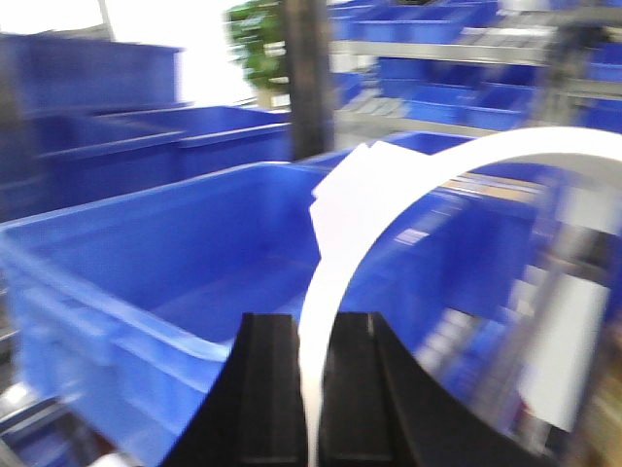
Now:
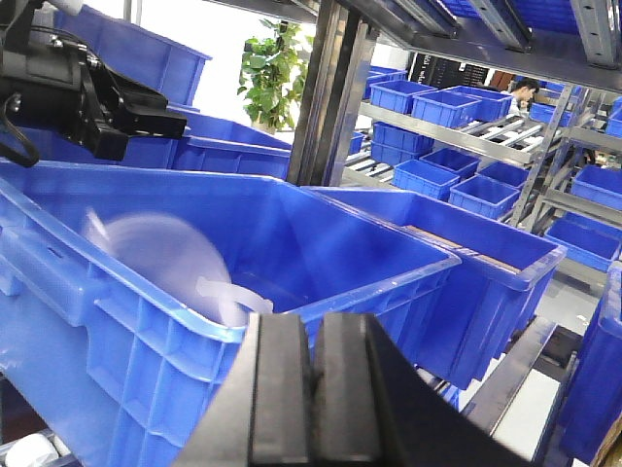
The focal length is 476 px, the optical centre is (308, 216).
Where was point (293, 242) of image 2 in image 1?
[305, 218]
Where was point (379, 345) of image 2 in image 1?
on the gripper
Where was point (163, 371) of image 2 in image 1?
[183, 392]
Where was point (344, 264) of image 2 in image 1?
hidden
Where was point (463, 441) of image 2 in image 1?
on the gripper
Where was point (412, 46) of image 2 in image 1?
out of view
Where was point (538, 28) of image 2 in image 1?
out of view
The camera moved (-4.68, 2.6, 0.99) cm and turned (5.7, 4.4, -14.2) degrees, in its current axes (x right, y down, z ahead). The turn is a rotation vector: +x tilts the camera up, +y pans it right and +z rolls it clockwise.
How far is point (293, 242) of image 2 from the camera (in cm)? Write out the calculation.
Match in image 1: (305, 218)
Lens distortion: small
Without the rotation = (305, 218) rotated by (-5.7, -4.4, 14.2) degrees = (262, 260)
Parallax in x = 262 − 293 = -31 px
Pixels from centre = 262 − 308 = -46 px
Depth = (focal length × move right − pixels from centre × move ahead) ÷ parallax = (476 × (-4.68) − (-46) × 0.99) ÷ (-31) = (-2227.68 − (-45.54)) ÷ (-31) = -2182.14 ÷ (-31) = 70.4 cm
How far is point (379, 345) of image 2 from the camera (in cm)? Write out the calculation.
Match in image 1: it moves with the camera, so can't triangulate
Depth by eye ≈ 10.0 cm
